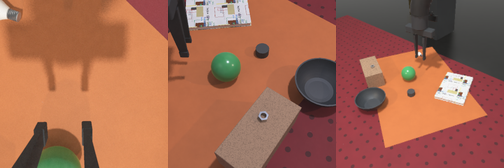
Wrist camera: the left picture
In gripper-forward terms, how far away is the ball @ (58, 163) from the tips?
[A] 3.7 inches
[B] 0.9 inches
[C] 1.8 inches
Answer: B
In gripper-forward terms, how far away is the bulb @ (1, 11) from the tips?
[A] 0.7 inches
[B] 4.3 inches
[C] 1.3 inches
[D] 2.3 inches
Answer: D
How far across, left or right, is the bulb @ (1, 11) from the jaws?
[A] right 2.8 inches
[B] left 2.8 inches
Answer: B
